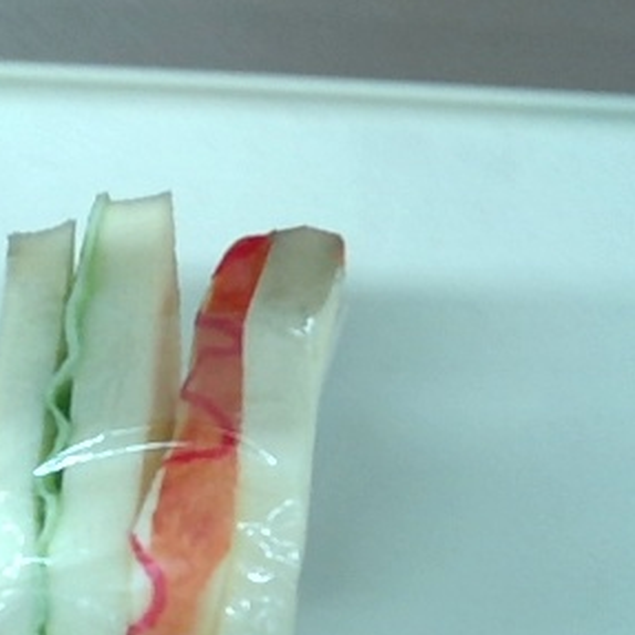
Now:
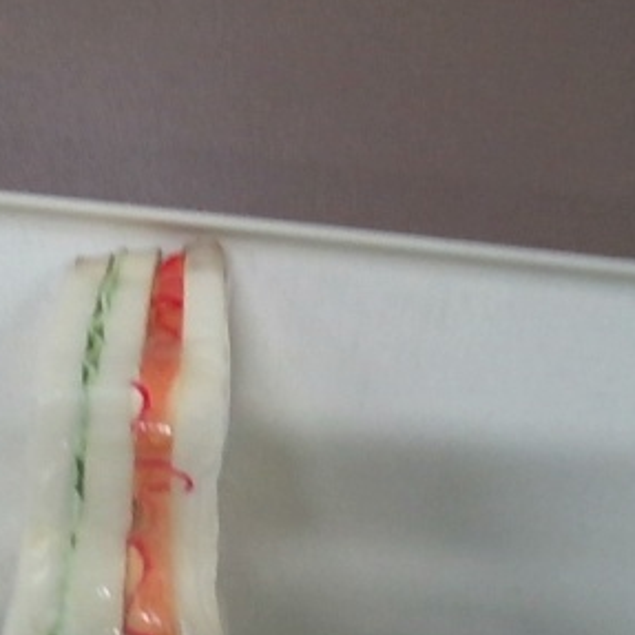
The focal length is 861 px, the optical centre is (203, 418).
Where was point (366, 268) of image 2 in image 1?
[434, 123]
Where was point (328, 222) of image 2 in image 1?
[397, 78]
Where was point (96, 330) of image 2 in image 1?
moved
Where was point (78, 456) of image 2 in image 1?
moved
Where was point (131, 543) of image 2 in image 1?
moved
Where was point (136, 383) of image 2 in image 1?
moved
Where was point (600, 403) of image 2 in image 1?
out of view
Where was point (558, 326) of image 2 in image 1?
[614, 168]
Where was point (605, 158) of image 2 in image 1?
out of view
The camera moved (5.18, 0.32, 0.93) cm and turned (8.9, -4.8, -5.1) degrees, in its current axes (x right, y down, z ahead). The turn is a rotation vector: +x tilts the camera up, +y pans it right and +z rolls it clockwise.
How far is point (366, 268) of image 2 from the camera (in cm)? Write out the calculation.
Match in image 1: (434, 123)
Lens distortion: small
Without the rotation = (434, 123) rotated by (-8.9, 4.8, 5.1) degrees = (522, 284)
Parallax in x = 522 − 366 = 156 px
Pixels from centre = 522 − 203 = 319 px
Depth = (focal length × move right − pixels from centre × move ahead) / parallax = (861 × 5.18 − 319 × 0.93) / 156 = (4459.98 − 296.67) / 156 = 4163.31 / 156 = 26.7 cm
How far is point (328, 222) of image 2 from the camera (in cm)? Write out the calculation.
Match in image 1: (397, 78)
Lens distortion: small
Without the rotation = (397, 78) rotated by (-8.9, 4.8, 5.1) degrees = (487, 240)
Parallax in x = 487 − 328 = 159 px
Pixels from centre = 487 − 203 = 284 px
Depth = (focal length × move right − pixels from centre × move ahead) / parallax = (861 × 5.18 − 284 × 0.93) / 159 = (4459.98 − 264.12) / 159 = 4195.86 / 159 = 26.4 cm
